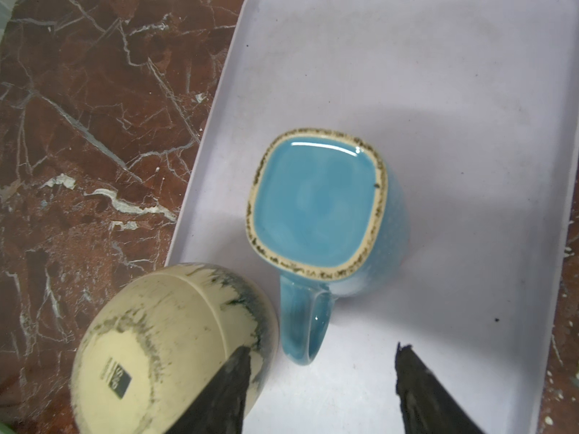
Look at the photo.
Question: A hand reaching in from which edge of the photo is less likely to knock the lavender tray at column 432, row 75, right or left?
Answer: Left

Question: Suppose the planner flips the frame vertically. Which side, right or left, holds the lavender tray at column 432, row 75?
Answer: Right

